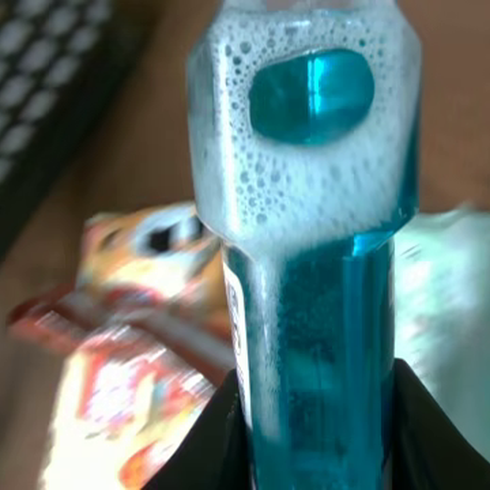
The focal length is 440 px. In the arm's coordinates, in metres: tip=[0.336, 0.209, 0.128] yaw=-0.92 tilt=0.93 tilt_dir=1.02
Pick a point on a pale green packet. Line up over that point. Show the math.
Pale green packet: pixel (483, 301)
Spot straight below the gripper: (432, 422)
Gap right in the image: about 0.031 m
Gap up in the image: about 0.053 m
Image right, in the arm's axes = (cos(yaw), sin(yaw)) = (cos(-0.92), sin(-0.92)) = (0.606, -0.796)
Image up, in the arm's axes = (-sin(yaw), cos(yaw)) = (0.796, 0.606)
Move = gap right * image right + gap up * image up = 0.031 * (0.606, -0.796) + 0.053 * (0.796, 0.606) = (0.061, 0.007) m
New position = tip + move = (0.336, 0.209) + (0.061, 0.007) = (0.397, 0.216) m
Length of the move = sqrt(0.061^2 + 0.007^2) = 0.061 m
Lined up before moving (within 0.02 m)? 0.061 >= 0.02, so no
